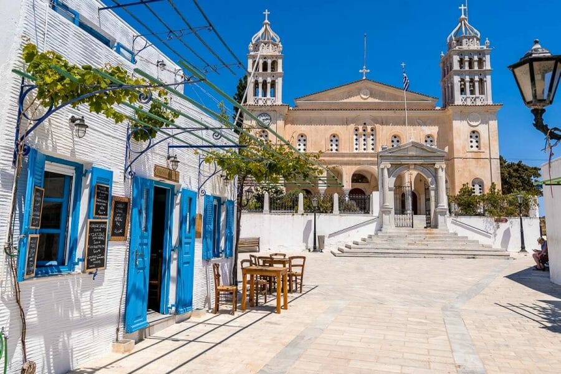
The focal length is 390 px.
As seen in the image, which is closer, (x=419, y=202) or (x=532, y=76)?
(x=532, y=76)

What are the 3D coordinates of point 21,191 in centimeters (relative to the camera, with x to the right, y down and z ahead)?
(-225, 4, 342)

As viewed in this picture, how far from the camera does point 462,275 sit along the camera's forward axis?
1254 cm

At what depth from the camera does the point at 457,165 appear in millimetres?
32719

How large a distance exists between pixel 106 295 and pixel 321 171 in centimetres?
540

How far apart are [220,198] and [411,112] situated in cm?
3022

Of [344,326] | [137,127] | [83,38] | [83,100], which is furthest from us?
[344,326]

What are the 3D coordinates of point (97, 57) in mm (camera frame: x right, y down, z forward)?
(-2109, -1498, 4539)

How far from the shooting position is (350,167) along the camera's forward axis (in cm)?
3397

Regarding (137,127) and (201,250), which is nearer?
(137,127)

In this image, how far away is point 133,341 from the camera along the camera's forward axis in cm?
481

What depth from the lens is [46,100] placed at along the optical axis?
334 cm

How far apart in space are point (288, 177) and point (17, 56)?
20.7ft

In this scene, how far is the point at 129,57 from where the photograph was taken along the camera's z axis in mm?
7246

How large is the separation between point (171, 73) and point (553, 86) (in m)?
6.19

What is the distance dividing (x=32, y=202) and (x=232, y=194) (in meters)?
5.46

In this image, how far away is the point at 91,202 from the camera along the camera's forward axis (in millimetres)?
4273

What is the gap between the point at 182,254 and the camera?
6.25 meters

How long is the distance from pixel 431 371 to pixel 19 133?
15.6ft

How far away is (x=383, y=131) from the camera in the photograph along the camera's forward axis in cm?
3472

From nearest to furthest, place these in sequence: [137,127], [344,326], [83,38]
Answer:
[83,38]
[137,127]
[344,326]

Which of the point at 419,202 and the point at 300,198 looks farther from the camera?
the point at 419,202

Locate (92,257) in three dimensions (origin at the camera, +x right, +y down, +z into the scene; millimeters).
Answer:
(-2045, 770, 4285)
